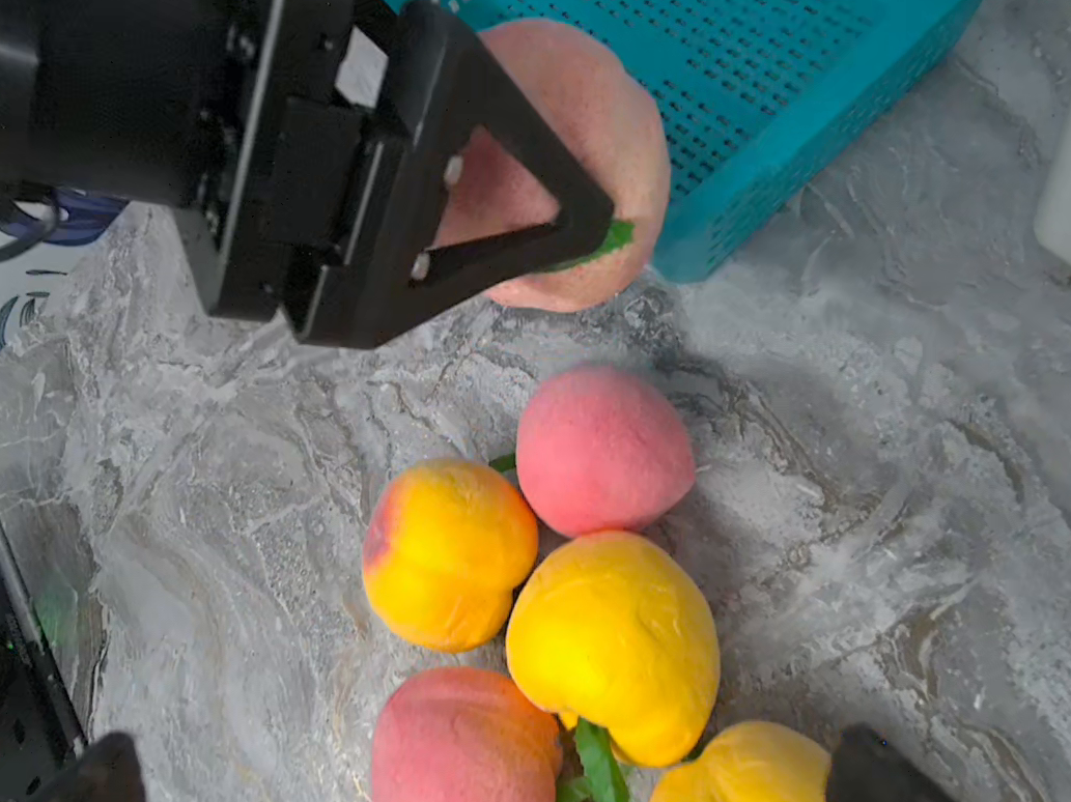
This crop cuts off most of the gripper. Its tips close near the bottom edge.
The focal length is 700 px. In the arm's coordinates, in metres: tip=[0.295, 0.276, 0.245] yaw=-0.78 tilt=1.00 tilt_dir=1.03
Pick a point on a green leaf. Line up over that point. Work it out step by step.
Green leaf: pixel (596, 748)
Where the gripper would land: (671, 779)
Offset right in the picture: about -0.025 m
Offset up in the picture: about 0.009 m
Picture right, in the arm's axes = (cos(yaw), sin(yaw)) = (cos(-0.78), sin(-0.78)) = (0.711, -0.703)
Picture up, in the arm's axes = (-sin(yaw), cos(yaw)) = (0.703, 0.711)
Move = offset right * picture right + offset up * picture up = -0.025 * (0.711, -0.703) + 0.009 * (0.703, 0.711) = (-0.011, 0.024) m
Target = tip + move = (0.295, 0.276) + (-0.011, 0.024) = (0.284, 0.300) m
Distance to move = sqrt((-0.011)^2 + 0.024^2) = 0.026 m
Lined up before the move (within 0.02 m)? 0.026 >= 0.02, so no
